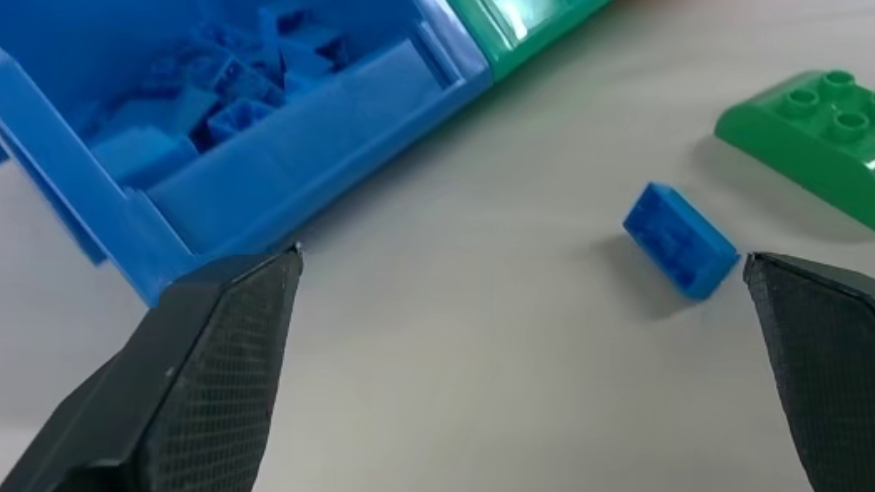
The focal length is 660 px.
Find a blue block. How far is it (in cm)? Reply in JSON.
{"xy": [681, 238], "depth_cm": 16.9}
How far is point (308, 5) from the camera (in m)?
0.238
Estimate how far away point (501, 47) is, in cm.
21.2
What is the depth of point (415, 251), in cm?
19.4
